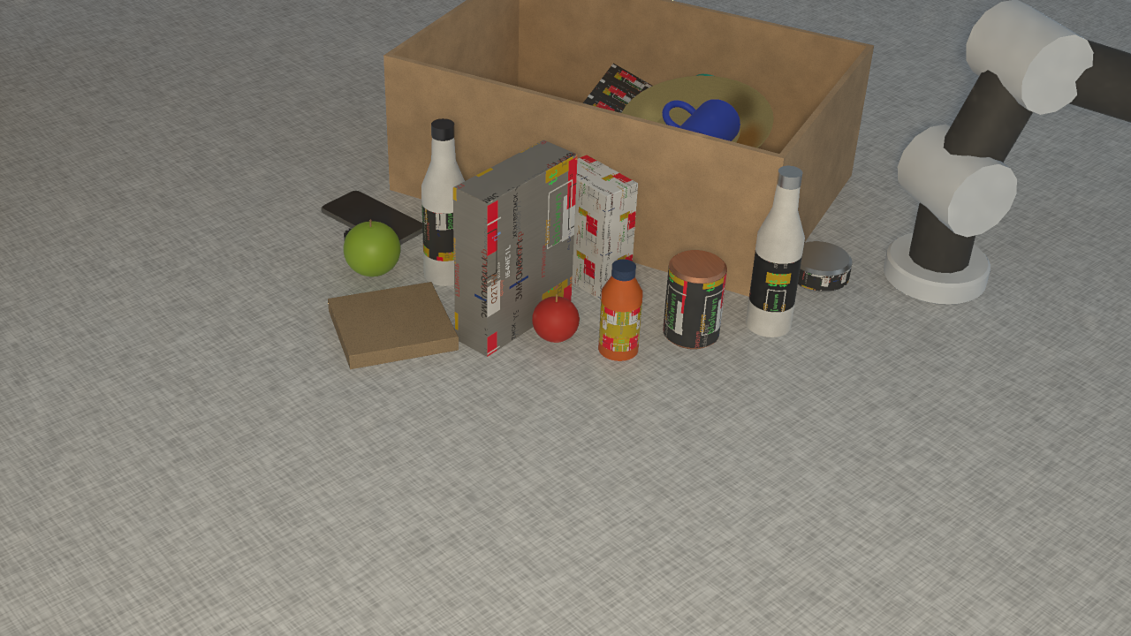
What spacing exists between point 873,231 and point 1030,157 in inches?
15.26

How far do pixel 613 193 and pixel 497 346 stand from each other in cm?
24.8

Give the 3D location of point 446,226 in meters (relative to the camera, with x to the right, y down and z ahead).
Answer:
(-0.157, -0.121, 1.845)

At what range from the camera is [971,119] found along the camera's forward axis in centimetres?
180.5

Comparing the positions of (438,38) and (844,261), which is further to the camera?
(438,38)

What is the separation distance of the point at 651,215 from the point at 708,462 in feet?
1.395

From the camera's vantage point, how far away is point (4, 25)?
2.544 metres

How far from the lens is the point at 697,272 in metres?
1.747

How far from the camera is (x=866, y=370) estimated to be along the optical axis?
1.775 meters

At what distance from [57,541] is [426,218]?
0.632 metres

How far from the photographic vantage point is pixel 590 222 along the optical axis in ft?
6.015

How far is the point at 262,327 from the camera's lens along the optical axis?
180.8 cm

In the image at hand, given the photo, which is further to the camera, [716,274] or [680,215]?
[680,215]

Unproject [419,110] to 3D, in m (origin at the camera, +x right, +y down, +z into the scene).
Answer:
(-0.210, -0.298, 2.001)

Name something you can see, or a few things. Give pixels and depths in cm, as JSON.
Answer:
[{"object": "can", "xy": [823, 267], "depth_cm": 190.6}]

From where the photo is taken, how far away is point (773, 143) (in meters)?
2.215

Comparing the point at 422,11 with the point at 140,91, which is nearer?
the point at 140,91

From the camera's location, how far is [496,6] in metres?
2.228
